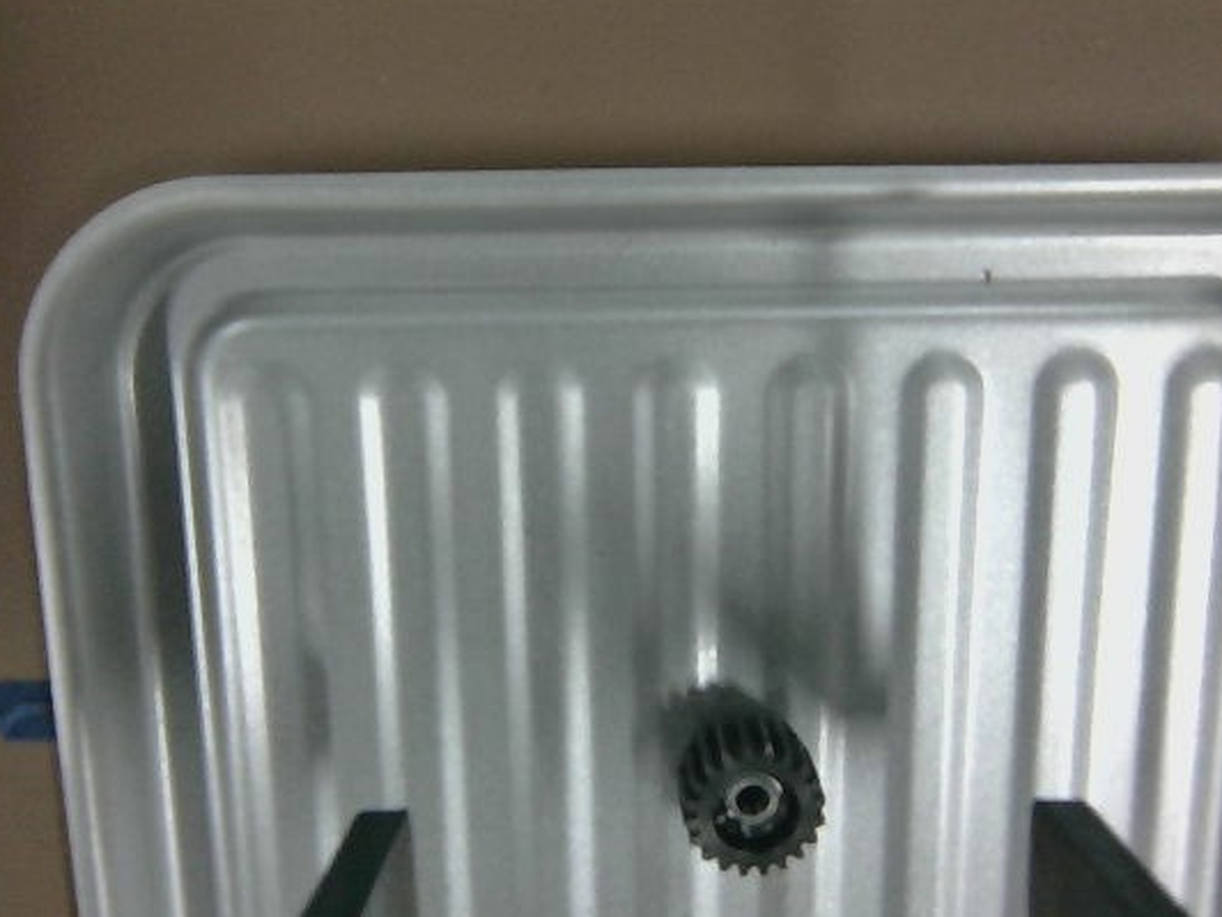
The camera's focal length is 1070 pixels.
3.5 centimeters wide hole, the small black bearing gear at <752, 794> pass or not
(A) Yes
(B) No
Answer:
(A) Yes
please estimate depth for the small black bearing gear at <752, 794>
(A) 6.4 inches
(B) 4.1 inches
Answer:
(A) 6.4 inches
